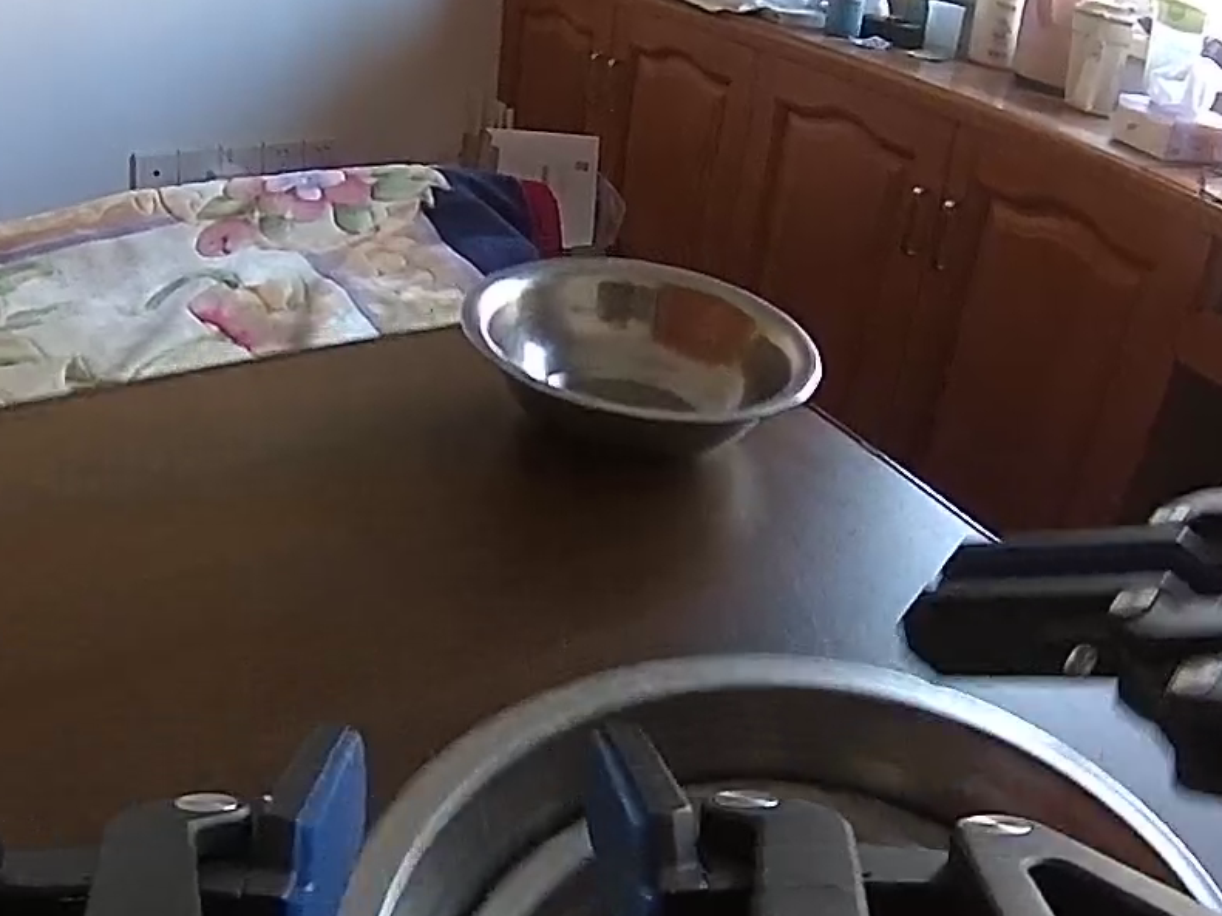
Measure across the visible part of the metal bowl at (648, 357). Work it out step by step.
Physical size ≈ 12.7 cm
Opposite edges: (464, 315), (811, 394)
Size in pixels = √((811 - 464)² + (394 - 315)²) = 356 px
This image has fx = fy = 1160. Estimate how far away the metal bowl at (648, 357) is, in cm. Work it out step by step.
Depth = focal length × physical size / size in pixels = 1160 × 12.7 / 356 = 41.4 cm
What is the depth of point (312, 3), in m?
1.99
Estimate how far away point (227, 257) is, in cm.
122.8
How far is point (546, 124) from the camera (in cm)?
212.7
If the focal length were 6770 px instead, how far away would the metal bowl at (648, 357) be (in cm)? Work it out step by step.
Depth = focal length × physical size / size in pixels = 6770 × 12.7 / 356 = 241.5 cm
